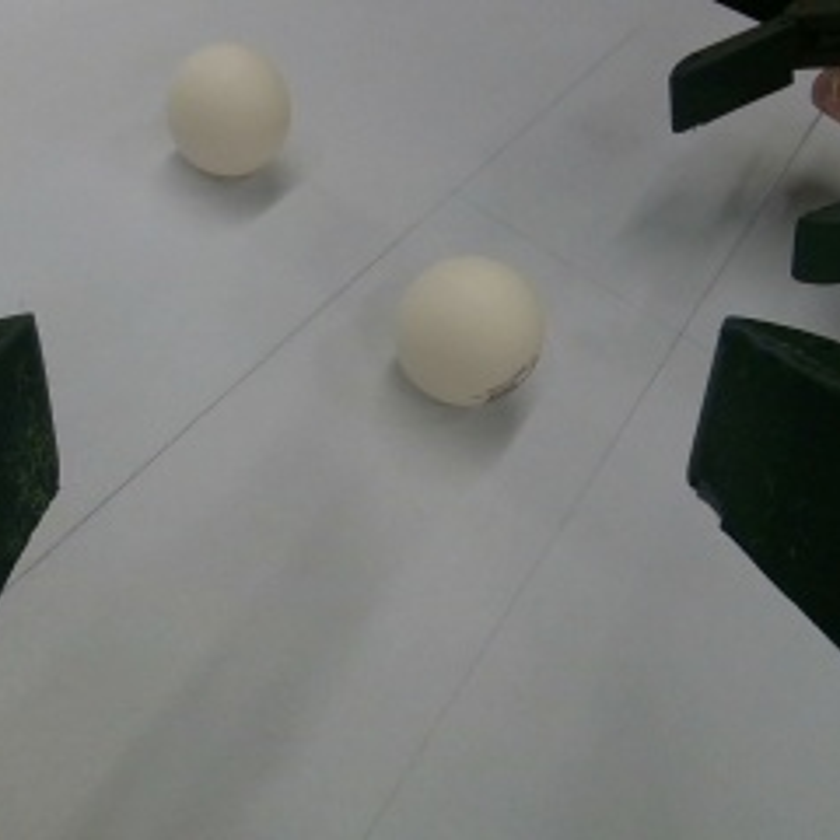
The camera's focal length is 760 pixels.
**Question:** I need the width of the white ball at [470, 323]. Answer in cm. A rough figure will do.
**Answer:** Close to 4cm.

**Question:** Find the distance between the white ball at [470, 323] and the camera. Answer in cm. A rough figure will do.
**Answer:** The camera is 19cm from the white ball at [470, 323].

